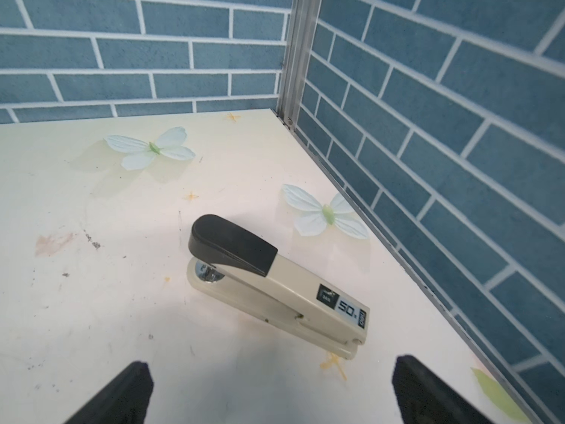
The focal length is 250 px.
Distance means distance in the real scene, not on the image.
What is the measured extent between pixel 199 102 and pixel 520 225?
441 millimetres

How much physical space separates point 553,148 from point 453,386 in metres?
0.19

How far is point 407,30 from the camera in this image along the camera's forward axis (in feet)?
0.96

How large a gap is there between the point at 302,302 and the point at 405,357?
0.09 m

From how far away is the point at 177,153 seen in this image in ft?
1.12

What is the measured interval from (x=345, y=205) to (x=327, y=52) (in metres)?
0.24

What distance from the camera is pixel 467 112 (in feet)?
0.83

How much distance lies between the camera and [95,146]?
0.32 metres

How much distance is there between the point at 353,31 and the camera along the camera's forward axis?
0.36 meters

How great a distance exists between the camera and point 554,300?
22.4 cm

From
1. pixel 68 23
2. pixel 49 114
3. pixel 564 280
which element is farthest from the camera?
pixel 49 114

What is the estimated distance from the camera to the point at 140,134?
359 millimetres

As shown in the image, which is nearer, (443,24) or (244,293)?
(244,293)

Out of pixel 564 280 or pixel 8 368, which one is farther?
pixel 564 280

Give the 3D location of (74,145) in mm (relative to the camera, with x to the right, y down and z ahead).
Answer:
(-272, -81, 313)

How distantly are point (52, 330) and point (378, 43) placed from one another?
42.4 cm

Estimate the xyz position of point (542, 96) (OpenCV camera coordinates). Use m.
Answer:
(0.194, -0.080, 0.208)

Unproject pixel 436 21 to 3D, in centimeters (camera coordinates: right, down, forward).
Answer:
(14.8, -17.2, 26.5)

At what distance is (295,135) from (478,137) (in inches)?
12.99

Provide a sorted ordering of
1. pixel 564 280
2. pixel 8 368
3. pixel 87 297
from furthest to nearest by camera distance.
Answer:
pixel 564 280 → pixel 87 297 → pixel 8 368

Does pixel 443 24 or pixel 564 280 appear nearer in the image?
pixel 564 280

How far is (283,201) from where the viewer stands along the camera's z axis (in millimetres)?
314

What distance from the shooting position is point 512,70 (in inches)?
8.70
